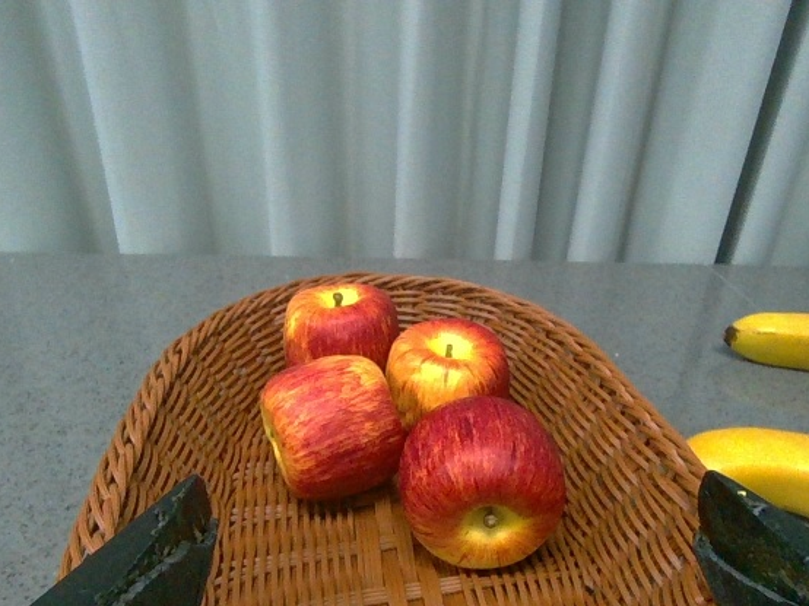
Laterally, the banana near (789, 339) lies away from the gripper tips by 28.0 centimetres to the right.
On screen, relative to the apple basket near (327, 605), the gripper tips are higher.
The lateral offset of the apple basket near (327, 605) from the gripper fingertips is 3.5 centimetres to the left.
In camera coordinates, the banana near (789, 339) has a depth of 41.8 centimetres.
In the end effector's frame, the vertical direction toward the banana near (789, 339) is down.
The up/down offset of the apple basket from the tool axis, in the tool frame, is 13.9 centimetres down.
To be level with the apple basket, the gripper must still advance 8.0 centimetres.
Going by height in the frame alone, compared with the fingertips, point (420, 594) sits lower.
